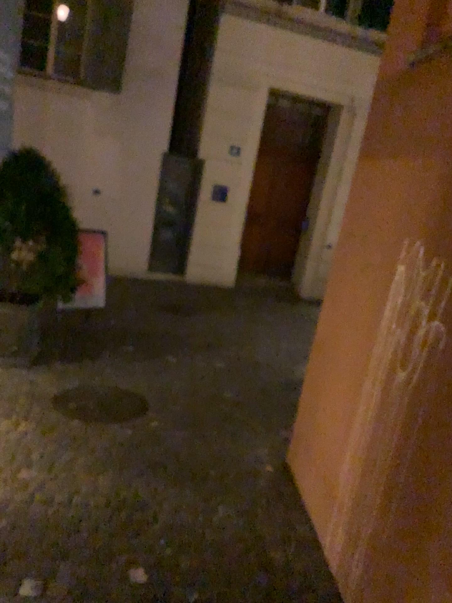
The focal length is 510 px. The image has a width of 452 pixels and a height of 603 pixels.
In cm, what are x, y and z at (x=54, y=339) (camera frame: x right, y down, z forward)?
(-162, 42, 481)

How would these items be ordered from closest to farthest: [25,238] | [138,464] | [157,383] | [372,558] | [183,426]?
[372,558], [138,464], [183,426], [25,238], [157,383]

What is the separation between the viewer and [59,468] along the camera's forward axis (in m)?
3.00

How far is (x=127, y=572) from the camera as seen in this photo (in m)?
2.33

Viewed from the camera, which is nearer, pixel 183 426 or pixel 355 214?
pixel 355 214

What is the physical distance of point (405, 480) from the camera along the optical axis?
1965 mm

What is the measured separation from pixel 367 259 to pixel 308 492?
1.41m

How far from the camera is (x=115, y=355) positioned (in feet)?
16.4

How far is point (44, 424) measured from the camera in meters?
3.48

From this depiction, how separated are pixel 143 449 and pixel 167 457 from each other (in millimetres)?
169

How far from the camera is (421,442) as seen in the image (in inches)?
74.3

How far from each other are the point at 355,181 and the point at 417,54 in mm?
730

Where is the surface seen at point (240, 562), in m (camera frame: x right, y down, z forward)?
(0.07, 1.32, 2.51)

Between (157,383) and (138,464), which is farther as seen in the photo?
(157,383)

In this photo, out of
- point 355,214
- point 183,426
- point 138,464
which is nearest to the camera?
point 355,214

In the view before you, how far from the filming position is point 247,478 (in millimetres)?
3252

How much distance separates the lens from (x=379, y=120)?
2.78m

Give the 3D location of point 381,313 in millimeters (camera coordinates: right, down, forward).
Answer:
(736, 87, 2395)

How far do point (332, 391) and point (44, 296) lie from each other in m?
2.69

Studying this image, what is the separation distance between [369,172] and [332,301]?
2.55 feet

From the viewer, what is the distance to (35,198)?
13.8 feet

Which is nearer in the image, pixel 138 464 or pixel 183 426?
pixel 138 464

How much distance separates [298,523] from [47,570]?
136cm
